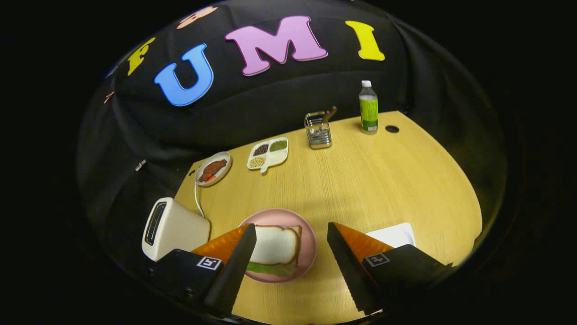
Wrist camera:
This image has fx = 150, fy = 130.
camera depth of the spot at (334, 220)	28.7 centimetres.
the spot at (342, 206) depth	30.5 centimetres.
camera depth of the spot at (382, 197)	27.8 centimetres.
